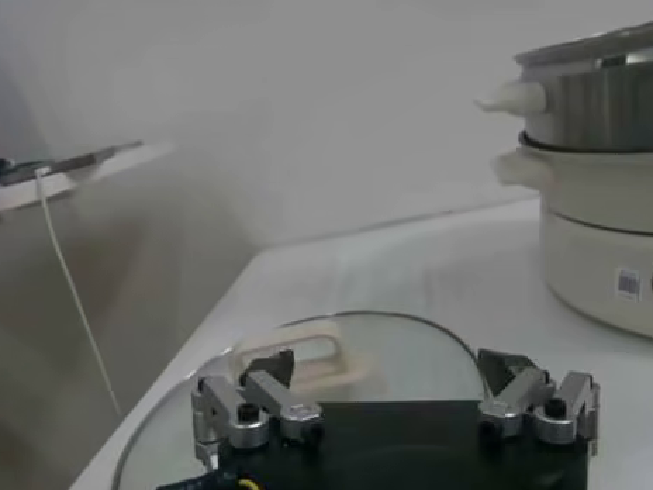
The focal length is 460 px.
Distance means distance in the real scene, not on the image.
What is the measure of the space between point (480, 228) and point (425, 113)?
0.20 metres

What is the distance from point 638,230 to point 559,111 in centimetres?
10.2

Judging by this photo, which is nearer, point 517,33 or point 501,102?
point 501,102

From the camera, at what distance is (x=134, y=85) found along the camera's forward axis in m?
0.75

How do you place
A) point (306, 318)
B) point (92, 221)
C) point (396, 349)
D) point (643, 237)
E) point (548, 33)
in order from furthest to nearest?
point (92, 221) → point (548, 33) → point (306, 318) → point (396, 349) → point (643, 237)

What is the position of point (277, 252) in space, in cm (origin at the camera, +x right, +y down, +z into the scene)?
(-7.8, 1.3, 76.9)

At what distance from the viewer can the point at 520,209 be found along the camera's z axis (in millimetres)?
677

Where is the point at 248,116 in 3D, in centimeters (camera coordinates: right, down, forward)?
(-12.1, -20.2, 74.0)

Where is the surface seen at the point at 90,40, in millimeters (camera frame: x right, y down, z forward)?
(-361, -314, 739)

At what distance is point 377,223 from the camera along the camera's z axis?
2.515 ft

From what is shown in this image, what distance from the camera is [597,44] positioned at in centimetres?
27.8

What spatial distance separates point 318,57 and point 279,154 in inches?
6.30

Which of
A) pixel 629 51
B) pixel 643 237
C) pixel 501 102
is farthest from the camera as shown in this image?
pixel 501 102

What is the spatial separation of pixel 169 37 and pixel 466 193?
0.52 m

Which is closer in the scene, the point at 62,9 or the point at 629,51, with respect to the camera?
the point at 629,51

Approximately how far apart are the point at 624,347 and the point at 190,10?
70.5cm

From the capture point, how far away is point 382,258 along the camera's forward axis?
2.076ft

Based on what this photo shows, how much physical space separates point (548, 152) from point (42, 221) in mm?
868

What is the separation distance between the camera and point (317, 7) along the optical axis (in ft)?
2.20

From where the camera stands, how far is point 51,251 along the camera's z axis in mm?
897

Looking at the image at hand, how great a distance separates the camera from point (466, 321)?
42.8 cm

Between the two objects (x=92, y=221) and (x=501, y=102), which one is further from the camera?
(x=92, y=221)

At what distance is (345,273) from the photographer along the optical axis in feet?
2.02
